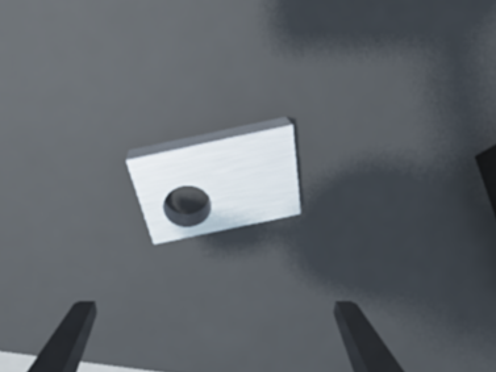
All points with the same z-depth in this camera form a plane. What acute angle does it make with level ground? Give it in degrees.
30°
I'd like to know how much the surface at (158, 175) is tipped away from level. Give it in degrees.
0°
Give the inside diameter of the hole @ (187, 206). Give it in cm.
2.4 cm
